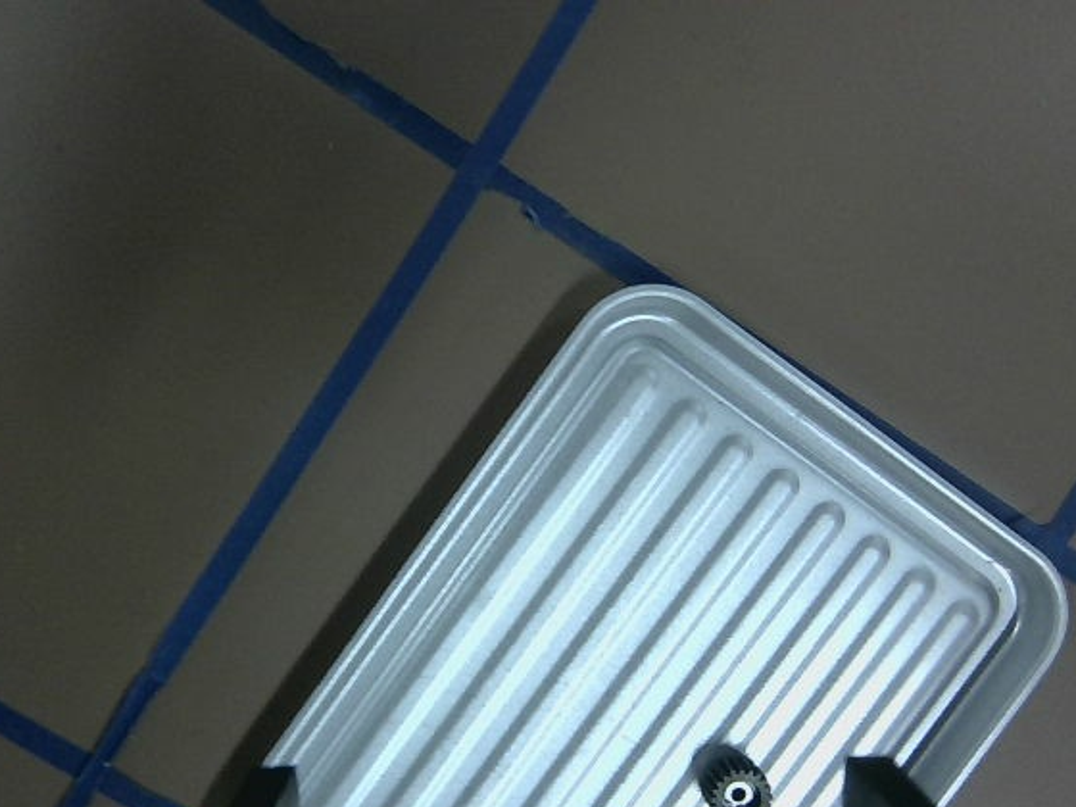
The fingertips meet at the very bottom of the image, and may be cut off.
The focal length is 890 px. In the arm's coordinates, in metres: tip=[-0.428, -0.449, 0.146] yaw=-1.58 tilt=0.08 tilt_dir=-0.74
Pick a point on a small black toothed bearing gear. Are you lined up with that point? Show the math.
Small black toothed bearing gear: pixel (736, 792)
Spot straight below the gripper: (516, 622)
Offset right in the picture ~ 0.075 m
Offset up in the picture ~ -0.060 m
Picture right, in the arm's axes = (cos(yaw), sin(yaw)) = (cos(-1.58), sin(-1.58)) = (-0.009, -1.000)
Picture up, in the arm's axes = (-sin(yaw), cos(yaw)) = (1.000, -0.009)
Move = offset right * picture right + offset up * picture up = 0.075 * (-0.009, -1.000) + (-0.060) * (1.000, -0.009) = (-0.061, -0.074) m
Target = tip + move = (-0.428, -0.449) + (-0.061, -0.074) = (-0.489, -0.523) m
Length of the move = sqrt((-0.061)**2 + (-0.074)**2) = 0.096 m
Lined up (within 0.02 m)? 0.096 >= 0.02, so no
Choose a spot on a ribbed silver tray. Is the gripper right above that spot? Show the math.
Ribbed silver tray: pixel (684, 558)
Spot straight below the gripper: (516, 622)
Offset right in the picture ~ 0.058 m
Offset up in the picture ~ 0.021 m
Picture right, in the arm's axes = (cos(yaw), sin(yaw)) = (cos(-1.58), sin(-1.58)) = (-0.009, -1.000)
Picture up, in the arm's axes = (-sin(yaw), cos(yaw)) = (1.000, -0.009)
Move = offset right * picture right + offset up * picture up = 0.058 * (-0.009, -1.000) + 0.021 * (1.000, -0.009) = (0.020, -0.058) m
Target = tip + move = (-0.428, -0.449) + (0.020, -0.058) = (-0.408, -0.507) m
Length of the move = sqrt(0.020**2 + (-0.058)**2) = 0.061 m
Lined up (within 0.02 m)? 0.061 >= 0.02, so no
